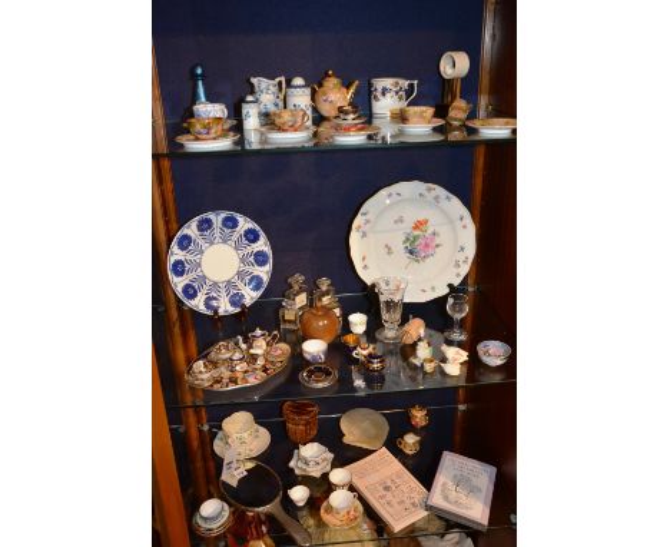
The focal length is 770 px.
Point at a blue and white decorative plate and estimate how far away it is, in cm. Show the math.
Position in the image: (219, 262)
Edge pixels: (178, 295), (261, 229)
Apparent span = √((261 − 178)² + (295 − 229)²) = 106 px
Real span ≈ 21.9 cm
Depth = focal length × real span ÷ apparent span = 770 × 21.9 ÷ 106 = 159.1 cm
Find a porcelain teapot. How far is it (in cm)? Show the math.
Position in the image: (332, 95)
Edge pixels: (317, 109), (357, 80)
Apparent span = √((357 − 317)² + (109 − 80)²) = 49 px
Real span ≈ 9.3 cm
Depth = focal length × real span ÷ apparent span = 770 × 9.3 ÷ 49 = 146.1 cm
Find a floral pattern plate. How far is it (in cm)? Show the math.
Position in the image: (414, 238)
Edge pixels: (352, 224), (474, 252)
Apparent span = √((474 − 352)² + (252 − 224)²) = 125 px
Real span ≈ 26.5 cm
Depth = focal length × real span ÷ apparent span = 770 × 26.5 ÷ 125 = 163.2 cm
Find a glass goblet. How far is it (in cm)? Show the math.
Position in the image: (390, 307)
Edge pixels: (388, 341), (391, 277)
Apparent span = √((391 − 388)² + (341 − 277)²) = 64 px
Real span ≈ 13.1 cm
Depth = focal length × real span ÷ apparent span = 770 × 13.1 ÷ 64 = 157.6 cm
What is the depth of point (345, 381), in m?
1.484
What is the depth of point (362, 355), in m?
1.512
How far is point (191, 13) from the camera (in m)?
1.468
